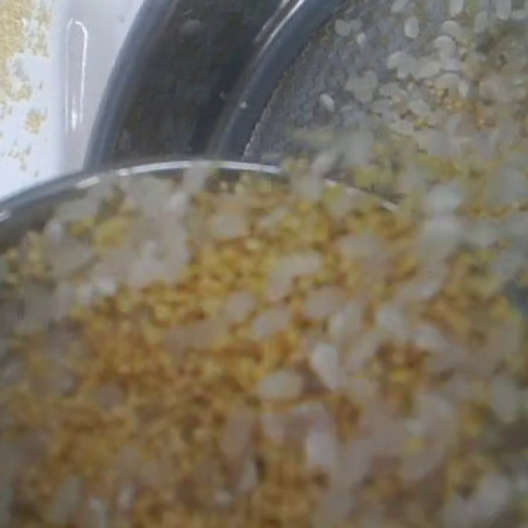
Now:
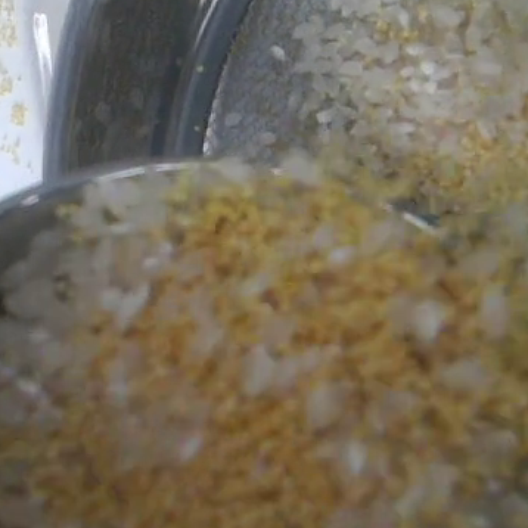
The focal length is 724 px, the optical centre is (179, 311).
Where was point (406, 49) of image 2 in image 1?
[461, 117]
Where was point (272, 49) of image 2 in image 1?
[320, 97]
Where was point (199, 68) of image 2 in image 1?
[242, 105]
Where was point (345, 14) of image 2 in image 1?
[401, 75]
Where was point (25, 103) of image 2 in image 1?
[43, 113]
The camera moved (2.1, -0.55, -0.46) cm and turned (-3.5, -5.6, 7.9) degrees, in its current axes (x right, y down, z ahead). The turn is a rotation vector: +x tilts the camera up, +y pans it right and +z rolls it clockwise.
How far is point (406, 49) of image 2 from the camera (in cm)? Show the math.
Match in image 1: (461, 117)
Lens distortion: small
With the camera's turn undone = (461, 117) rotated by (3.5, 5.6, -7.9) degrees = (518, 15)
Parallax in x = 518 − 406 = 112 px
Pixels from centre = 518 − 179 = 339 px
Depth = (focal length × move right − pixels from centre × move ahead) / parallax = (724 × 2.1 − 339 × (-0.46)) / 112 = (1520.4 − (-155.94)) / 112 = 1676.34 / 112 = 15.0 cm
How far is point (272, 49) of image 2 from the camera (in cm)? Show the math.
Match in image 1: (320, 97)
Lens distortion: small
With the camera's turn undone = (320, 97) rotated by (3.5, 5.6, -7.9) degrees = (363, 19)
Parallax in x = 363 − 272 = 91 px
Pixels from centre = 363 − 179 = 184 px
Depth = (focal length × move right − pixels from centre × move ahead) / parallax = (724 × 2.1 − 184 × (-0.46)) / 91 = (1520.4 − (-84.64)) / 91 = 1605.04 / 91 = 17.6 cm
